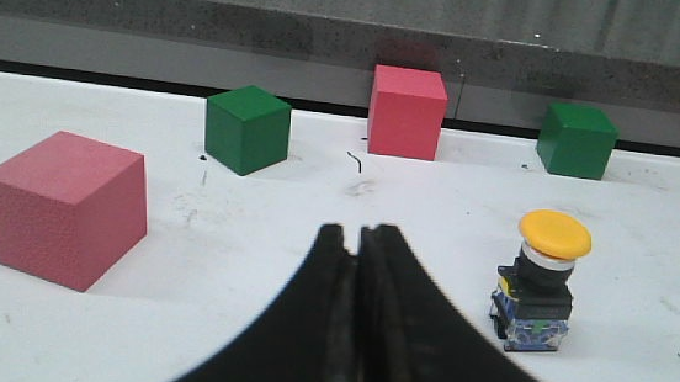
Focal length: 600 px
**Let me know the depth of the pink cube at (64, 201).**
31.1 centimeters

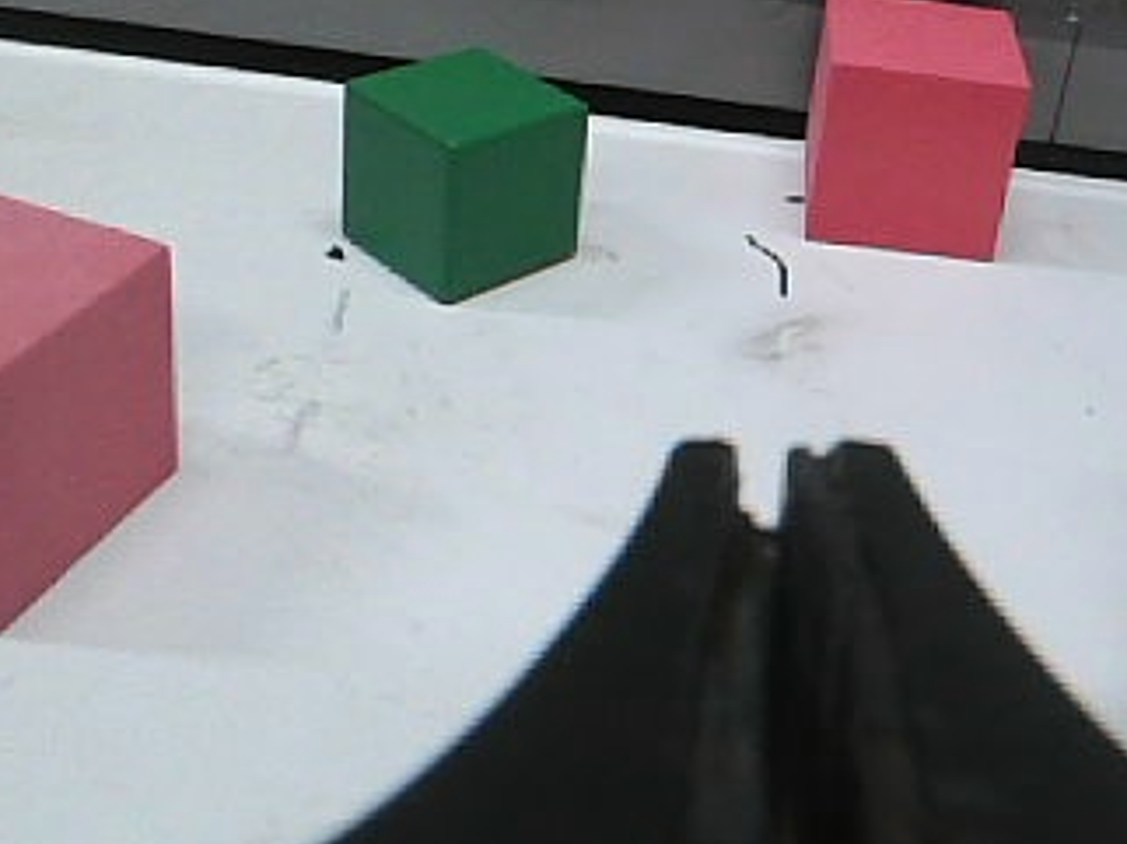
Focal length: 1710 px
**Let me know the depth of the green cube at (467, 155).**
44.6 centimeters

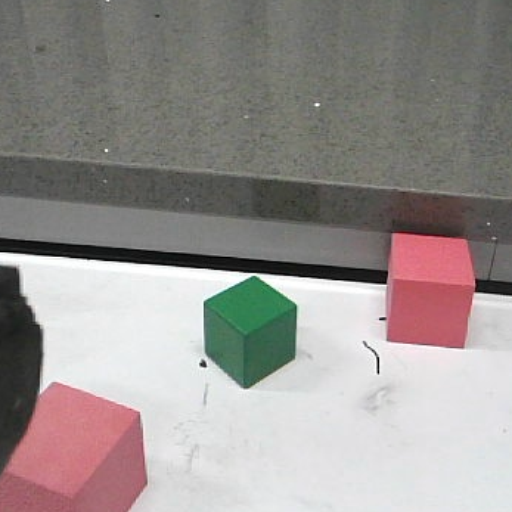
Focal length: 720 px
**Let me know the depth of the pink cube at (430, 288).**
52.3 centimeters

